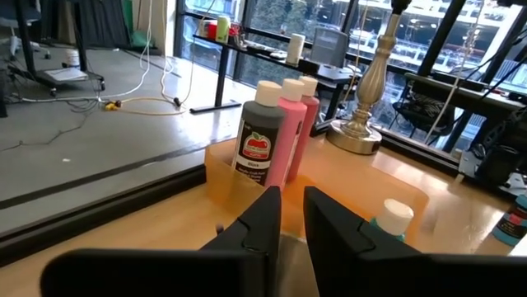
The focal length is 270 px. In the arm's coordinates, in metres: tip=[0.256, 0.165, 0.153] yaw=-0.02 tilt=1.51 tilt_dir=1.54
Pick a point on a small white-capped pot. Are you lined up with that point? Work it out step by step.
Small white-capped pot: pixel (393, 218)
Where the gripper would land, going straight down: below the picture
Offset right in the picture ≈ 0.120 m
Offset up in the picture ≈ 0.099 m
Picture right, in the arm's axes = (cos(yaw), sin(yaw)) = (cos(-0.02), sin(-0.02)) = (1.000, -0.020)
Picture up, in the arm's axes = (-sin(yaw), cos(yaw)) = (0.020, 1.000)
Move = offset right × picture right + offset up × picture up = 0.120 × (1.000, -0.020) + 0.099 × (0.020, 1.000) = (0.122, 0.097) m
Target = tip + move = (0.256, 0.165) + (0.122, 0.097) = (0.378, 0.262) m
Length of the move = √(0.122² + 0.097²) = 0.156 m
Lined up (within 0.02 m)? 0.156 ≥ 0.02, so no
